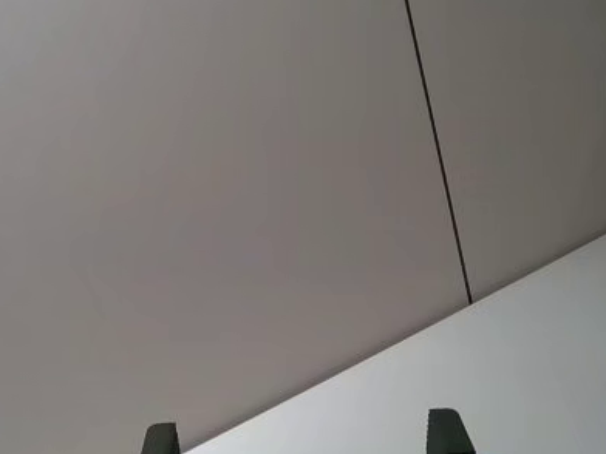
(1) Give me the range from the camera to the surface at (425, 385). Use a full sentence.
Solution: From the viewpoint of this photo, the surface at (425, 385) is 22.6 inches away.
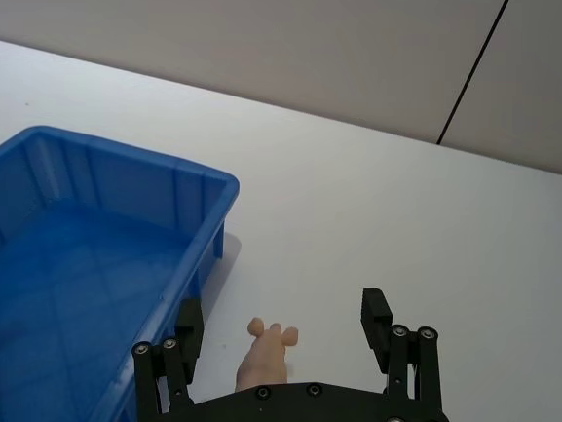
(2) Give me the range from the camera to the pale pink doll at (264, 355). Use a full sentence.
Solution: From the viewpoint of this photo, the pale pink doll at (264, 355) is 8.6 inches away.
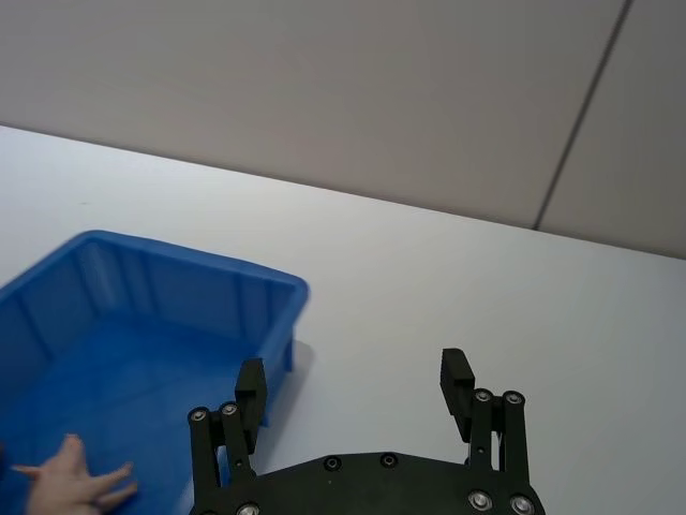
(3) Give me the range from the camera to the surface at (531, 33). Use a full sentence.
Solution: From the viewpoint of this photo, the surface at (531, 33) is 15.6 inches away.
